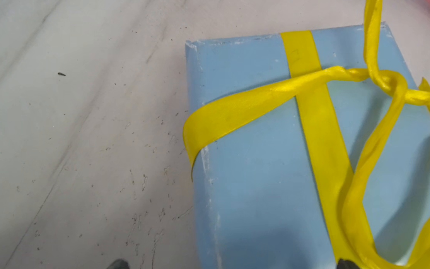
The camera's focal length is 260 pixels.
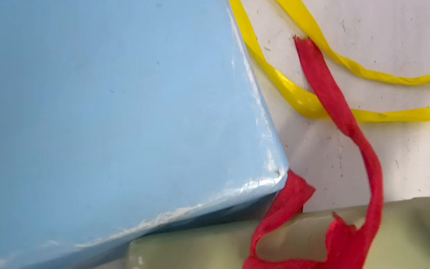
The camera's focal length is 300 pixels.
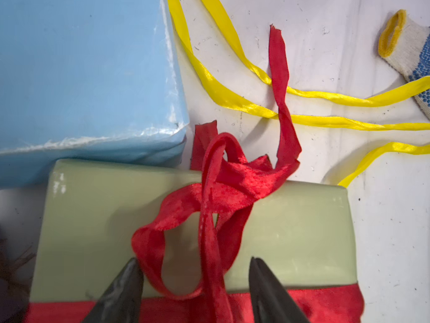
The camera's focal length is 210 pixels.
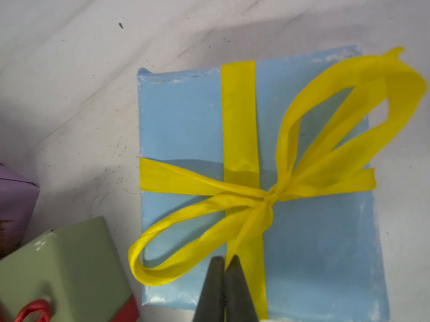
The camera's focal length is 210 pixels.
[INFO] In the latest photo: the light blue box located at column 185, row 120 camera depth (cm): 12
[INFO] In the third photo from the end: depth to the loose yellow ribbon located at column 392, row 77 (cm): 22
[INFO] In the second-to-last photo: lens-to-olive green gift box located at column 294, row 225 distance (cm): 13
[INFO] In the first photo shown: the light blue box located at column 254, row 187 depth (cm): 12
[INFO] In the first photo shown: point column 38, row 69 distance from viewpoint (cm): 26
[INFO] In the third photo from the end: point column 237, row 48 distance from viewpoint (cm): 14
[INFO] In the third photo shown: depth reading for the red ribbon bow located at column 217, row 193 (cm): 10
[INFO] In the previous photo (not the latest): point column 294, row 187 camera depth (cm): 13
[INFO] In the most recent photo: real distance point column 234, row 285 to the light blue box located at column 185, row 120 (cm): 8
